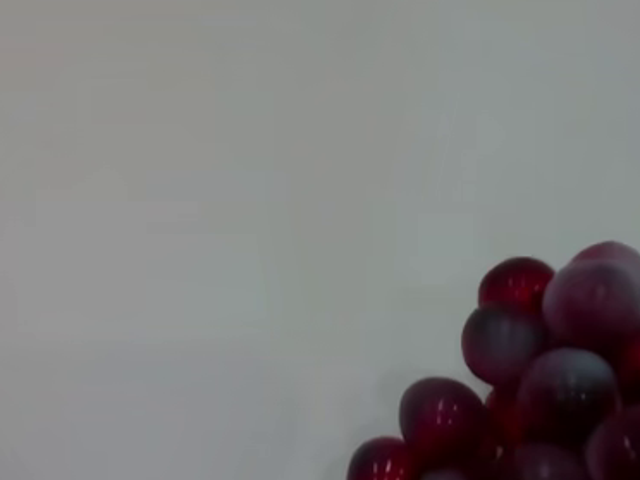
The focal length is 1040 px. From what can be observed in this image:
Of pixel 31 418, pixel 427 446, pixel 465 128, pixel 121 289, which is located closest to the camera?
pixel 427 446

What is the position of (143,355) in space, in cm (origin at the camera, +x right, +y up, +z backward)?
(-4.9, -3.2, -28.4)

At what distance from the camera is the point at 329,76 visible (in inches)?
15.07

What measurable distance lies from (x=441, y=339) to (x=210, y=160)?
0.108m

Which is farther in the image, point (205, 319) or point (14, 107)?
point (14, 107)

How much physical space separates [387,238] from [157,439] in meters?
0.098

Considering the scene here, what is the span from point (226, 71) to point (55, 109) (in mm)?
64

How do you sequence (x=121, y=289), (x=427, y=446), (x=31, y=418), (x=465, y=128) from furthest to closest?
(x=465, y=128), (x=121, y=289), (x=31, y=418), (x=427, y=446)

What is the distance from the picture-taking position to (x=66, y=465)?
257 mm

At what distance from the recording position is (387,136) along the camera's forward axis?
0.356 meters

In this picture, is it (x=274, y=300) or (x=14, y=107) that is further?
(x=14, y=107)

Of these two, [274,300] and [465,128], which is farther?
[465,128]

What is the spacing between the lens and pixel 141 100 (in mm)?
375

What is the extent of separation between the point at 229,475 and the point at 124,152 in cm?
14.0

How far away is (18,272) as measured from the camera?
0.310 meters

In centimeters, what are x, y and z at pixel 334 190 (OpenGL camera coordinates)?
(0.5, 1.6, -33.6)

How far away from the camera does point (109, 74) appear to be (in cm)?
38.7

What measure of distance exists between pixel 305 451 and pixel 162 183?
11.9 cm

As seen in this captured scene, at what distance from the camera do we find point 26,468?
0.256 meters

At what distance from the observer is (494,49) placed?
1.290 feet

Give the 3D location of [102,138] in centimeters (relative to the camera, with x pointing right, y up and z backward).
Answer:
(-7.5, 3.5, -35.9)

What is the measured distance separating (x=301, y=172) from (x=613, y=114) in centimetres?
10.8

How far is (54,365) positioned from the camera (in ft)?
0.925
